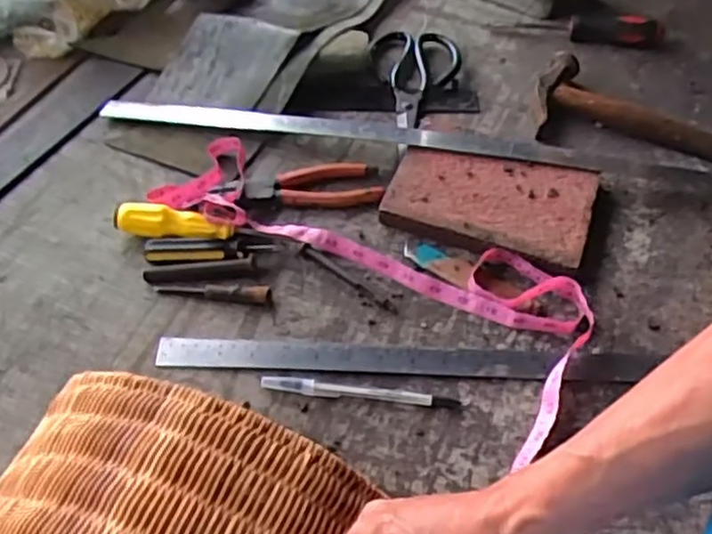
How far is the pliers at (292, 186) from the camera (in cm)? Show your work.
Opposite edges: (211, 190), (384, 188)
Actual size across the line of sight ≈ 16.2 cm
Size in the image = √((384 - 211)² + (190 - 188)²) = 173 px
Focal length ≈ 710 px
Distance from the camera = focal length · actual size / size in the image = 710 · 16.2 / 173 = 66.5 cm
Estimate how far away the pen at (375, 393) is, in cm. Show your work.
Opposite edges: (260, 379), (462, 405)
Actual size across the line of sight ≈ 15.5 cm
Size in the image = √((462 - 260)² + (405 - 379)²) = 204 px
Distance from the camera = focal length · actual size / size in the image = 710 · 15.5 / 204 = 53.9 cm
